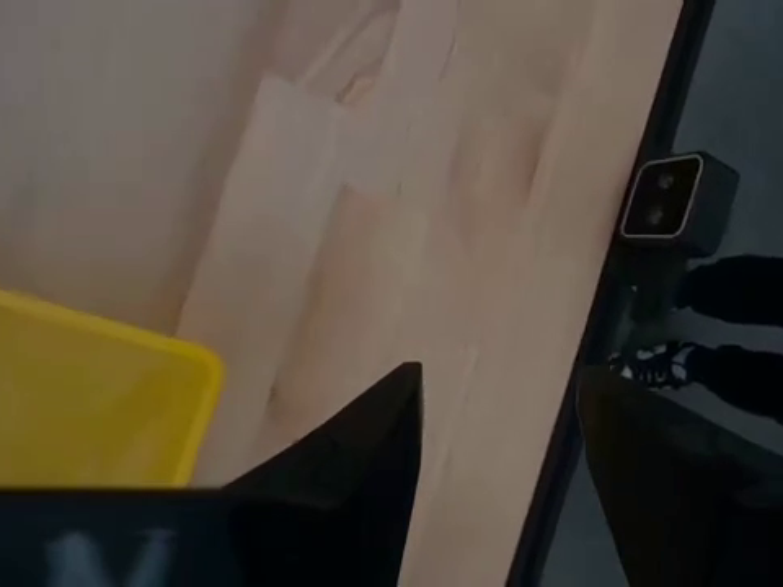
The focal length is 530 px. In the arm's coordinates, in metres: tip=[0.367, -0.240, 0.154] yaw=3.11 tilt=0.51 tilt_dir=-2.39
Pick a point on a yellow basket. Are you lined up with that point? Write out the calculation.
Yellow basket: pixel (75, 397)
Going straight down, the gripper lands at: (362, 339)
Offset right in the image: about -0.117 m
Offset up in the image: about -0.021 m
Image right, in the arm's axes = (cos(yaw), sin(yaw)) = (cos(3.11), sin(3.11)) = (-1.000, 0.032)
Image up, in the arm's axes = (-sin(yaw), cos(yaw)) = (-0.032, -1.000)
Move = offset right * image right + offset up * image up = -0.117 * (-1.000, 0.032) + (-0.021) * (-0.032, -1.000) = (0.118, 0.017) m
Goal = tip + move = (0.367, -0.240) + (0.118, 0.017) = (0.485, -0.223) m
Distance to move = sqrt(0.118^2 + 0.017^2) = 0.119 m
Lined up (within 0.02 m)? 0.119 >= 0.02, so no
